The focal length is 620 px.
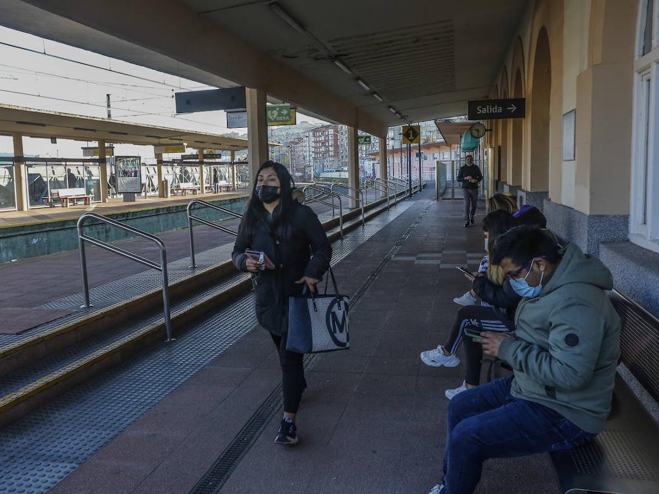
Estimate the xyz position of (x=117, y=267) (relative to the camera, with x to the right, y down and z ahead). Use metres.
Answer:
(-2.75, 0.27, 7.99)

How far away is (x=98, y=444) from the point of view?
10.9ft

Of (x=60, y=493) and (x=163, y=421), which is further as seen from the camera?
(x=163, y=421)

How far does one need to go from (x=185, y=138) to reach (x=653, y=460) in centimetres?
2906

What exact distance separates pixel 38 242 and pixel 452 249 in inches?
337

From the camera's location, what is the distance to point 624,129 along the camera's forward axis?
180 inches

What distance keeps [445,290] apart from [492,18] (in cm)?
568

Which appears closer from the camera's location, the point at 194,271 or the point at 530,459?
the point at 530,459

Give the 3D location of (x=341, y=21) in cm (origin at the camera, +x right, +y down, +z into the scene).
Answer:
(17, -334, 920)

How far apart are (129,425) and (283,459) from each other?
3.38 feet

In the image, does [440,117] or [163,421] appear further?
[440,117]

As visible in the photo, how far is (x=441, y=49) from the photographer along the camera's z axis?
12.2 m

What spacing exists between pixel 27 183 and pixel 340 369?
2128 centimetres

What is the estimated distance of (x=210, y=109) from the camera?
11.5 metres

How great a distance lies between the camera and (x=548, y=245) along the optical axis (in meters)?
2.30

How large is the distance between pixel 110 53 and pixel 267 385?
754cm

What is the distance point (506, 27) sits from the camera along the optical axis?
36.3 ft

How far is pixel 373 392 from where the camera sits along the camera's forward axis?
3.93 meters

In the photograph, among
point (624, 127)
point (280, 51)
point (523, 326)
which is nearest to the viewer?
point (523, 326)

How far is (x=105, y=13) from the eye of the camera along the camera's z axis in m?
6.33

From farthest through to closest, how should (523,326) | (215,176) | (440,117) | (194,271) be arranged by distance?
(215,176) → (440,117) → (194,271) → (523,326)

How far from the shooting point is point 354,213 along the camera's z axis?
16373 mm

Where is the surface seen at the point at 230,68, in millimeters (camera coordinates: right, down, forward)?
(-1508, -2697, 9363)
